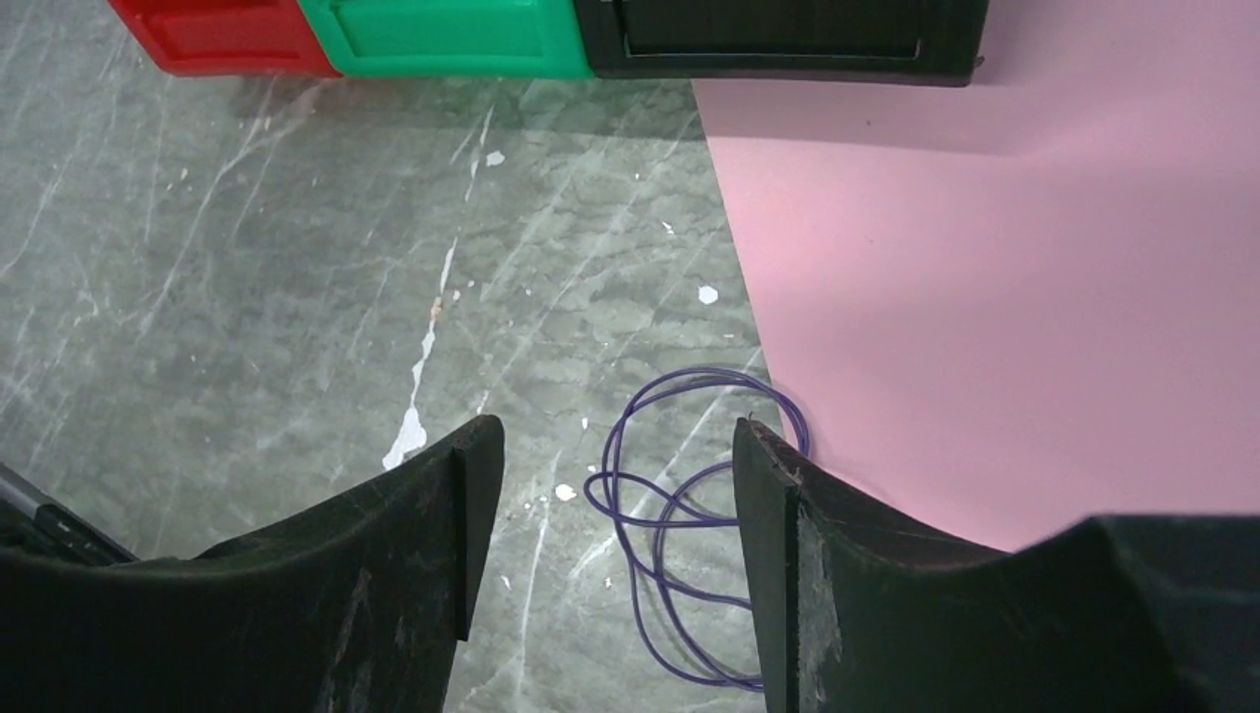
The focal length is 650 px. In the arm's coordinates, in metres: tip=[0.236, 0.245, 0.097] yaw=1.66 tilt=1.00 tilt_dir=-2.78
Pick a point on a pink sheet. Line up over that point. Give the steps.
Pink sheet: at (999, 229)
Spot straight below the gripper: (722, 423)
Offset right in the image ≈ 0.089 m
Offset up in the image ≈ 0.061 m
Image right, in the arm's axes = (cos(yaw), sin(yaw)) = (cos(1.66), sin(1.66)) = (-0.089, 0.996)
Image up, in the arm's axes = (-sin(yaw), cos(yaw)) = (-0.996, -0.089)
Move = offset right · image right + offset up · image up = 0.089 · (-0.089, 0.996) + 0.061 · (-0.996, -0.089) = (-0.069, 0.083) m
New position = tip + move = (0.236, 0.245) + (-0.069, 0.083) = (0.167, 0.328) m
Distance to move = √((-0.069)² + 0.083²) = 0.108 m
Lined up before the move (within 0.02 m)? 0.108 ≥ 0.02, so no
